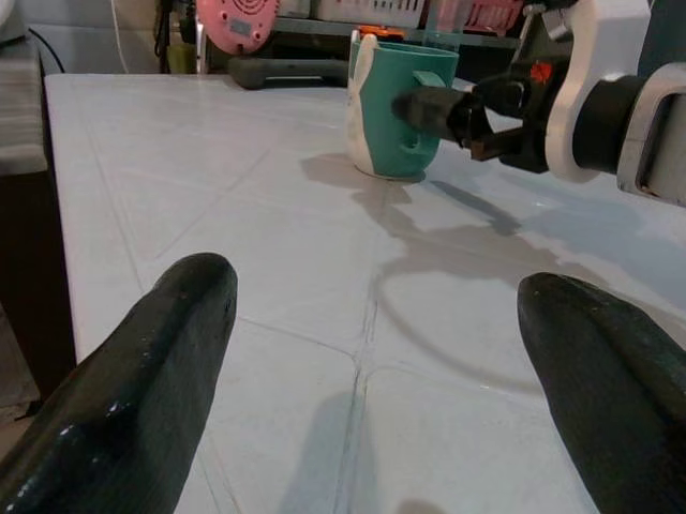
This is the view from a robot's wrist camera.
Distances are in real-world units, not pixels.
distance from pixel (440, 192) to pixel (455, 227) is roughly 6 centimeters
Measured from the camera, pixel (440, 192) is 35 centimeters away.
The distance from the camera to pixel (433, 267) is 25 centimeters.
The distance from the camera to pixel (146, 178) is 31 centimeters.
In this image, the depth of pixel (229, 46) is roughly 62 centimeters.
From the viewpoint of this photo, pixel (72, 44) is 87 centimeters away.
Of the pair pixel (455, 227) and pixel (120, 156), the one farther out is pixel (120, 156).
